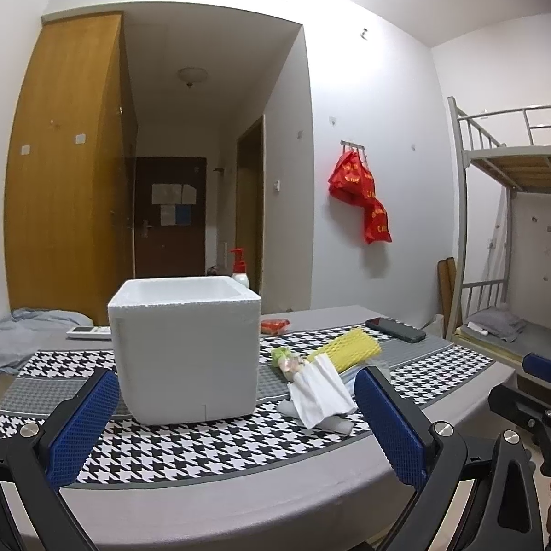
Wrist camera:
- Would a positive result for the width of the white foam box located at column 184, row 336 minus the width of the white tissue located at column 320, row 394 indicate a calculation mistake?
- No
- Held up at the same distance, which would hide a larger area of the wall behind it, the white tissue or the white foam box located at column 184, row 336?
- The white foam box
